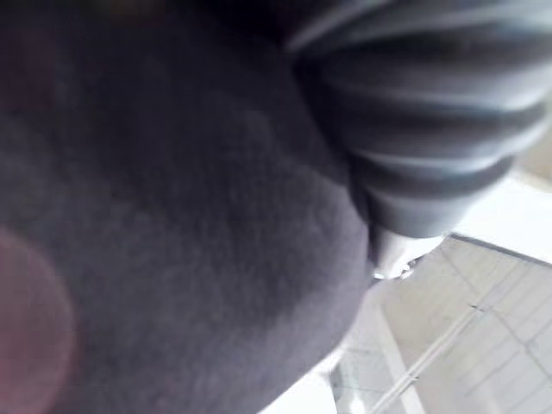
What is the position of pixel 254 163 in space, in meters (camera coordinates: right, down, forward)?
(-0.007, -0.012, 0.061)

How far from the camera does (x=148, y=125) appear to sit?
5.4 centimetres

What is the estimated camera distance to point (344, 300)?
7.3cm

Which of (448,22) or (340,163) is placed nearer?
(448,22)

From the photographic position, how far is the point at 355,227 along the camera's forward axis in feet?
0.231

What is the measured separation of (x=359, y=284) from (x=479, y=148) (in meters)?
0.044

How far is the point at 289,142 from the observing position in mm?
62

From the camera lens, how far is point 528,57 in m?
0.043

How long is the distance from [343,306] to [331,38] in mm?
65

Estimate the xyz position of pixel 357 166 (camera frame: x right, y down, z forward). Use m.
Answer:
(0.019, -0.012, 0.066)

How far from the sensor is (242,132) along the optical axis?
2.34 inches

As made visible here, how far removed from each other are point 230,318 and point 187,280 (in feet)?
0.045

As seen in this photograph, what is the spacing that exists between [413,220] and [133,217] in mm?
67

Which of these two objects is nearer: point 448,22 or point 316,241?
point 448,22

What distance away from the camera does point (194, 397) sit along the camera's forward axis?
61 mm

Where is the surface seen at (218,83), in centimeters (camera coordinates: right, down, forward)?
(-1.4, -2.9, 5.7)

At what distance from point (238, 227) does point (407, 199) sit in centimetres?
4.1

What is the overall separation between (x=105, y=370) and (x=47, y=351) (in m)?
0.011

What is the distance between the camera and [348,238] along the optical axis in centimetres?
6.9

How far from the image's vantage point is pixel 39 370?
4.9 cm
